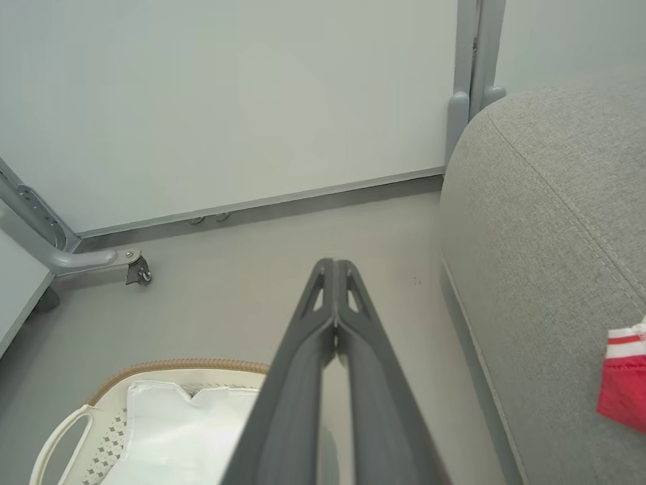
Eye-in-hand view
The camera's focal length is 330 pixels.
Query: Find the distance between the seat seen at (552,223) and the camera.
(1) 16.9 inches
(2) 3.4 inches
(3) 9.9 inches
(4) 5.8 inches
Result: 3
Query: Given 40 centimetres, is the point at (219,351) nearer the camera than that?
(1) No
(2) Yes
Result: 1
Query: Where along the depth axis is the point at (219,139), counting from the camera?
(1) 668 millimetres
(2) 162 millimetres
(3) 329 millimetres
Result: 1
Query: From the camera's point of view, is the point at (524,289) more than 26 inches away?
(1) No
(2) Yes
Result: 1
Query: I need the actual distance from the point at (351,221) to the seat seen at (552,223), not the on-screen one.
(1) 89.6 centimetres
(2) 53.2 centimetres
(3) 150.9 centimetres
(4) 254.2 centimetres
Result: 2
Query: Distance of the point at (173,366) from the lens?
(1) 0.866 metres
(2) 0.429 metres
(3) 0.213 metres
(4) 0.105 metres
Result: 2
